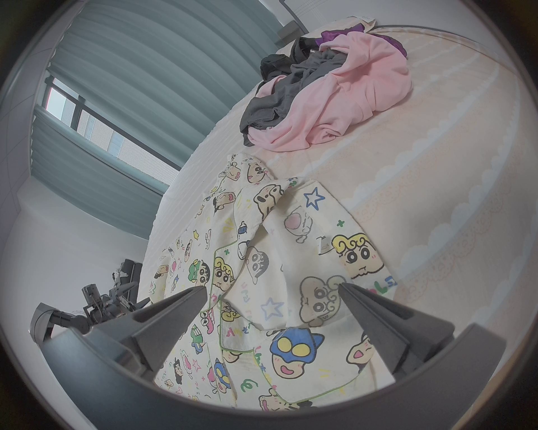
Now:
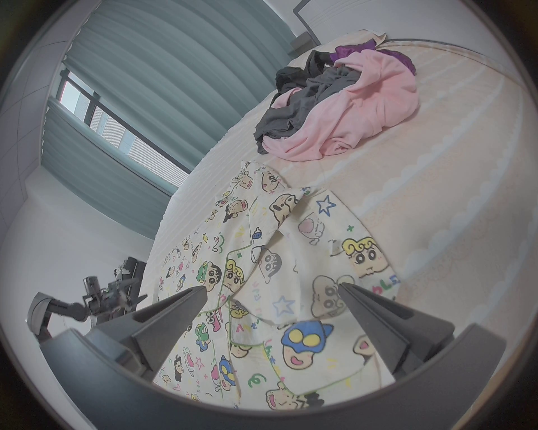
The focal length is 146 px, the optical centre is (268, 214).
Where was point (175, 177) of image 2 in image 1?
[165, 175]
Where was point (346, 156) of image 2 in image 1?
[334, 144]
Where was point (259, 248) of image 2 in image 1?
[245, 243]
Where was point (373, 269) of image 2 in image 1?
[367, 269]
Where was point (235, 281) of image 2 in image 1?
[225, 280]
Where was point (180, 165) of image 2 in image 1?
[170, 163]
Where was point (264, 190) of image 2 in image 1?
[250, 182]
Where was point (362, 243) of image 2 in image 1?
[354, 240]
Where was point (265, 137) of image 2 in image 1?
[250, 128]
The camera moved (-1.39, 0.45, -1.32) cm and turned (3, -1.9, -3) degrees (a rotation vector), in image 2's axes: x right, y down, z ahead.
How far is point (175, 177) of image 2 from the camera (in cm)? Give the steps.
Match in image 1: (165, 175)
Lens distortion: too large to triangulate
Depth by eye ≈ 158.2 cm
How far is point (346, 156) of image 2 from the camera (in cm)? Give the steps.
Match in image 1: (334, 144)
Lens distortion: too large to triangulate
Depth by eye ≈ 19.4 cm
